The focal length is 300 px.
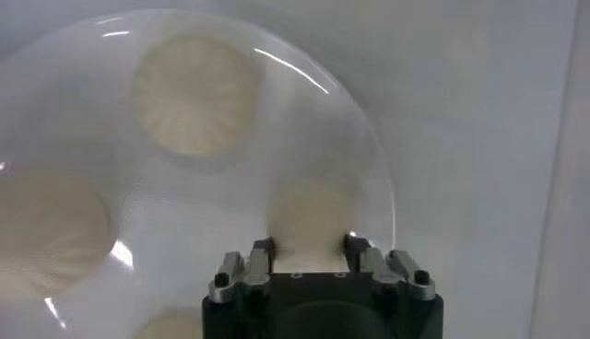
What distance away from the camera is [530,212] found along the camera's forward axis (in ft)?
1.01

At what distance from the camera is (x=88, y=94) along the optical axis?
0.657ft

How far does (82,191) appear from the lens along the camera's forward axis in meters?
0.21

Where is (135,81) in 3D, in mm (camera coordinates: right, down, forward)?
(-111, -64, 207)

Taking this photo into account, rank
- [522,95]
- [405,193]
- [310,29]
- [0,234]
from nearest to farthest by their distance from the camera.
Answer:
[0,234], [310,29], [405,193], [522,95]

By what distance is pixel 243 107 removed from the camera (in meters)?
0.23

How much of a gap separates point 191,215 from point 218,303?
0.10m

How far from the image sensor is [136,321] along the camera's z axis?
0.22 m

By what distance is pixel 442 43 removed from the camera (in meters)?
0.28

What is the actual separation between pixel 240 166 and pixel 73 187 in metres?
0.11

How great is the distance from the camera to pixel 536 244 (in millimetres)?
312

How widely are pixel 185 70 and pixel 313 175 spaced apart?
123mm

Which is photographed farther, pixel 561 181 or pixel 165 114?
pixel 561 181

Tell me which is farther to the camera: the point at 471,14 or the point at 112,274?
the point at 471,14

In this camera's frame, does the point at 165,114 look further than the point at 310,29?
No

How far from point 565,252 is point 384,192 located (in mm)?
227

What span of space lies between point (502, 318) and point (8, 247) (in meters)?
0.42

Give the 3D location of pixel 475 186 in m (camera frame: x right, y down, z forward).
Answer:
(0.172, 0.011, 0.292)

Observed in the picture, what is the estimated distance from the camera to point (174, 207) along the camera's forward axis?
225mm

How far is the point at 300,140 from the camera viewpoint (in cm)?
24.1

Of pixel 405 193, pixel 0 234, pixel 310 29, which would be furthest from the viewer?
pixel 405 193

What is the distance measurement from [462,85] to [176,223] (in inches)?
11.04

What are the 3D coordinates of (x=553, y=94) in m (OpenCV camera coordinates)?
(0.265, -0.084, 0.311)
